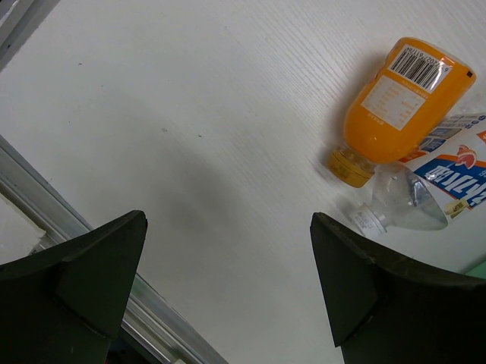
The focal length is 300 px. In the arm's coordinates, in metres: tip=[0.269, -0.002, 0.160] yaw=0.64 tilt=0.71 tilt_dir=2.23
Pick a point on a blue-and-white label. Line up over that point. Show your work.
Blue-and-white label: at (459, 176)
Going straight down, the gripper lands at: (235, 175)
Error right in the image ~ 0.173 m
Error up in the image ~ 0.010 m
Image right, in the arm's axes = (cos(yaw), sin(yaw)) = (cos(0.64), sin(0.64)) = (0.802, 0.597)
Image up, in the arm's axes = (-sin(yaw), cos(yaw)) = (-0.597, 0.802)
Move = error right * image right + error up * image up = 0.173 * (0.802, 0.597) + 0.010 * (-0.597, 0.802) = (0.133, 0.111) m
Target = tip + move = (0.269, -0.002) + (0.133, 0.111) = (0.402, 0.109) m
Length of the move = sqrt(0.133**2 + 0.111**2) = 0.173 m
Lined up before the move (within 0.02 m)? 0.173 >= 0.02, so no
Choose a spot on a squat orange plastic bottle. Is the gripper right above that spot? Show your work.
Squat orange plastic bottle: at (406, 95)
Going straight down, the gripper lands at: (235, 175)
Error right in the image ~ 0.125 m
Error up in the image ~ 0.069 m
Image right, in the arm's axes = (cos(yaw), sin(yaw)) = (cos(0.64), sin(0.64)) = (0.802, 0.597)
Image up, in the arm's axes = (-sin(yaw), cos(yaw)) = (-0.597, 0.802)
Move = error right * image right + error up * image up = 0.125 * (0.802, 0.597) + 0.069 * (-0.597, 0.802) = (0.059, 0.130) m
Target = tip + move = (0.269, -0.002) + (0.059, 0.130) = (0.328, 0.128) m
Length of the move = sqrt(0.059**2 + 0.130**2) = 0.143 m
Lined up (within 0.02 m)? 0.143 >= 0.02, so no
